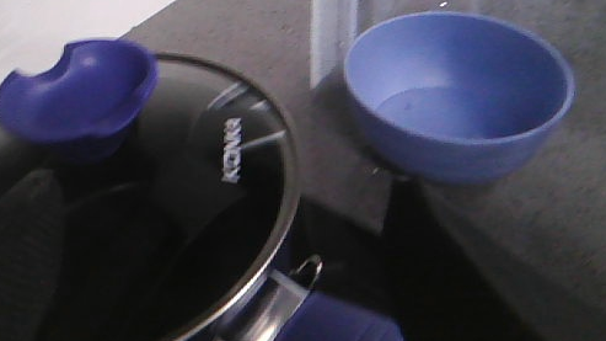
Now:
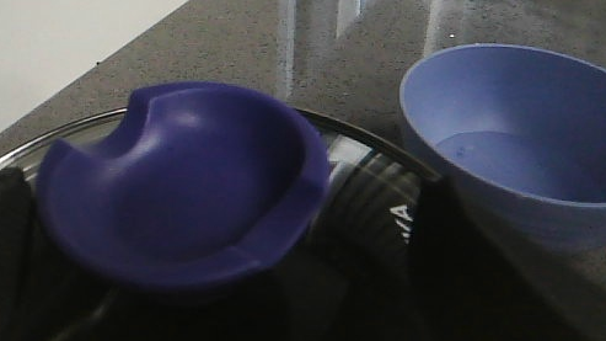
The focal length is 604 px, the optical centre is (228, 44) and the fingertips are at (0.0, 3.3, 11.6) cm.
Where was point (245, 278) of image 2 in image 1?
[86, 138]
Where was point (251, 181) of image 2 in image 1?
[114, 95]
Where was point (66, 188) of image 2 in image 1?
[12, 97]
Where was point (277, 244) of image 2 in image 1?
[112, 125]
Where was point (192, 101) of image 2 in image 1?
[95, 50]
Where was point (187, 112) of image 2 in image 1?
[92, 57]
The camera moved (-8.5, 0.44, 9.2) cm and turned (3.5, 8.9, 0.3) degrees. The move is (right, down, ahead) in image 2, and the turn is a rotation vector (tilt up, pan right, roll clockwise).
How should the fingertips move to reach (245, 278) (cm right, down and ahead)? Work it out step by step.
Same point in image 1: (86, 138)
Lens distortion: small
Without the rotation = (86, 138) rotated by (-3.5, -8.9, -0.3) degrees = (-19, 183)
Disparity in x = -19 - 245 = -264 px
Pixels from centre = -19 - 228 = -247 px
Depth = (focal length · move right - pixels from centre · move ahead) / disparity = (604 · (-8.5) - (-247) · 9.2) / (-264) = (-5134 - (-2272.4)) / (-264) = -2861.6 / (-264) = 10.8 cm
Right of the camera = (x - centre x) · depth / focal length = (245 - 228) · 10.8 / 604 = 0.3 cm
Down from the camera = (y - centre y) · depth / focal length = (278 - 44) · 10.8 / 604 = 4.2 cm
From the fingertips = (right, down, depth) - fingertips = (0.3, 4.2, 10.8) - (0.0, 3.3, 11.6) = (0.3, 0.9, -0.8) cm
Between the fingers? yes
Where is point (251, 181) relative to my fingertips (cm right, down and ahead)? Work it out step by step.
Same point in image 1: (114, 95)
Lens distortion: small
Without the rotation = (114, 95) rotated by (-3.5, -8.9, -0.3) degrees = (12, 136)
Disparity in x = 12 - 251 = -239 px
Pixels from centre = 12 - 228 = -216 px
Depth = (focal length · move right - pixels from centre · move ahead) / disparity = (604 · (-8.5) - (-216) · 9.2) / (-239) = (-5134 - (-1987.2)) / (-239) = -3146.8 / (-239) = 13.2 cm
Right of the camera = (x - centre x) · depth / focal length = (251 - 228) · 13.2 / 604 = 0.5 cm
Down from the camera = (y - centre y) · depth / focal length = (181 - 44) · 13.2 / 604 = 3.0 cm
From the fingertips = (right, down, depth) - fingertips = (0.5, 3.0, 13.2) - (0.0, 3.3, 11.6) = (0.5, -0.3, 1.6) cm
Between the fingers? maybe
